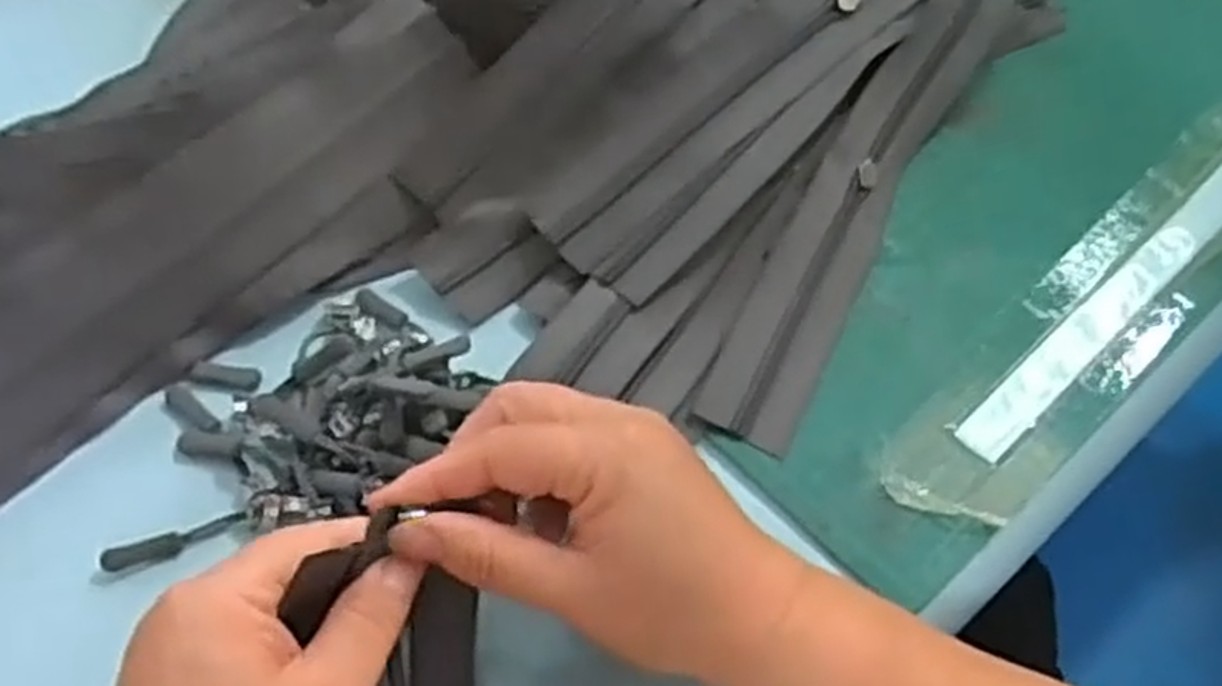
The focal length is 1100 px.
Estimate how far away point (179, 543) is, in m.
0.380
